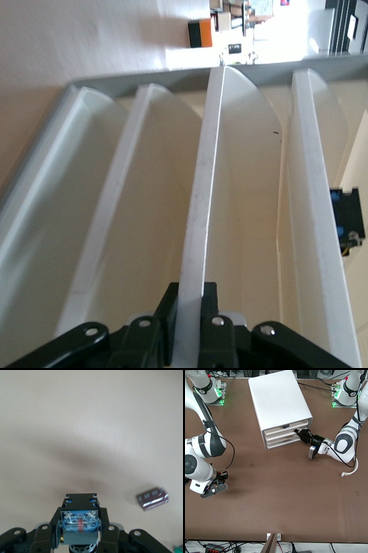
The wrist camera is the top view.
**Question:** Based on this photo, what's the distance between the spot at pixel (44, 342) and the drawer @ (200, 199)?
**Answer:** Somewhere around 15.7 cm.

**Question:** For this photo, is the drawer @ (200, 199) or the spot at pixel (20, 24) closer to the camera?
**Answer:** The drawer @ (200, 199), it seems.

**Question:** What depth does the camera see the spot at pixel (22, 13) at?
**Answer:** I'd say 24.7 cm.

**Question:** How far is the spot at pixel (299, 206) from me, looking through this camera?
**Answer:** Its depth is about 19.2 cm.

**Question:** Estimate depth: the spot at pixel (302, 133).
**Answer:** I'd estimate 19.8 cm.

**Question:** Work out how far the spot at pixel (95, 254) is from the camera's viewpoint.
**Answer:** It's roughly 17.9 cm from the lens.

